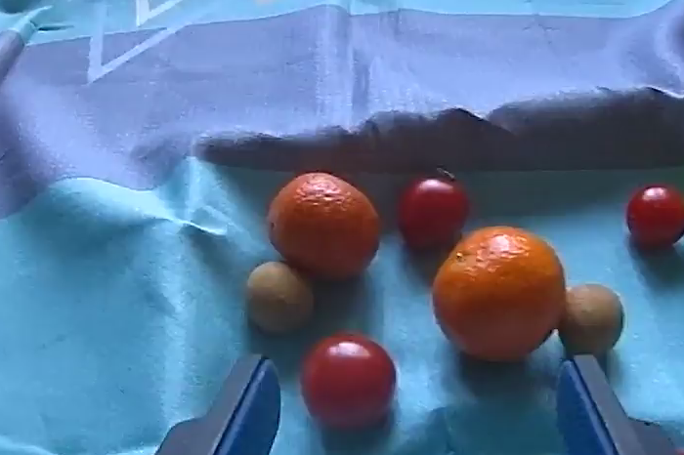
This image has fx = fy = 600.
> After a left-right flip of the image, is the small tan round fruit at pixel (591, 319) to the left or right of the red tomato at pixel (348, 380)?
Left
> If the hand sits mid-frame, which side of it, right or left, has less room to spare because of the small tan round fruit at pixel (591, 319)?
Right
